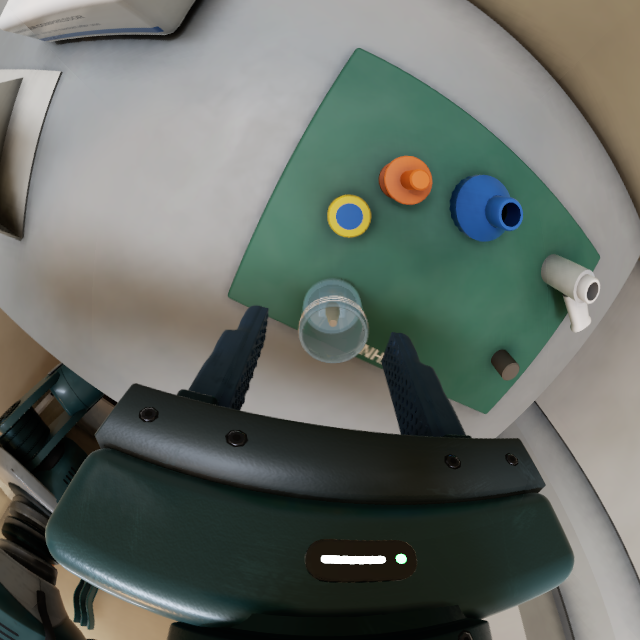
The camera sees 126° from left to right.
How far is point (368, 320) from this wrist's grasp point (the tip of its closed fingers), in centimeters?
8.7

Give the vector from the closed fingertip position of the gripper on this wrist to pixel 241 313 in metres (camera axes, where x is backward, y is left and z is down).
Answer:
(-0.087, 0.070, -0.014)

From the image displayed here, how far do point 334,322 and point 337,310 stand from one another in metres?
0.013

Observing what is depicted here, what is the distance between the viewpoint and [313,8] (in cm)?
12.7

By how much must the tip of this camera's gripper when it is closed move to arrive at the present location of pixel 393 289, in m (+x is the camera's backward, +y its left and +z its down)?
(-0.067, -0.053, -0.032)

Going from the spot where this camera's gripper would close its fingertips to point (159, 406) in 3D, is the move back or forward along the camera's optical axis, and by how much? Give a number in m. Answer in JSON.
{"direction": "back", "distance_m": 0.095}

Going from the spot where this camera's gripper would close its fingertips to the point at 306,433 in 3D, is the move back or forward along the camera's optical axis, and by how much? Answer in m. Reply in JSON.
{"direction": "back", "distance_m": 0.091}

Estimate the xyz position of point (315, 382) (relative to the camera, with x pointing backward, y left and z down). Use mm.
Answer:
(-270, 4, 59)

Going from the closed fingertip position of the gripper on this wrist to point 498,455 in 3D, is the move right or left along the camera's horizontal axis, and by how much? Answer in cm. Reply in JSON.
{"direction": "right", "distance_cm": 4.4}

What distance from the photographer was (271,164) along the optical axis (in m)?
0.187

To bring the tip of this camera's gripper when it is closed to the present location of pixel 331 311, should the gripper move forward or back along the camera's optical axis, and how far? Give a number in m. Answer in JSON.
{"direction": "forward", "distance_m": 0.041}

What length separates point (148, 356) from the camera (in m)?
0.263

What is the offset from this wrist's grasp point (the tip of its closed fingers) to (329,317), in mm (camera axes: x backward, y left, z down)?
(-37, -2, -10)

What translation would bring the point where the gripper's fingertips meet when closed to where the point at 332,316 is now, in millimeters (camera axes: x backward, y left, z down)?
(-36, -4, -11)

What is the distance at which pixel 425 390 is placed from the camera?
106 mm

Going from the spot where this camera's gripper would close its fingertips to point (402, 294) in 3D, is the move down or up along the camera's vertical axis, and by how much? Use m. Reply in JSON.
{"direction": "up", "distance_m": 0.028}

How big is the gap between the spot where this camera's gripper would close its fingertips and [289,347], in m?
0.107

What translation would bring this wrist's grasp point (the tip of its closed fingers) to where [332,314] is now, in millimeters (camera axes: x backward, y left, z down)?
(-38, -4, -12)
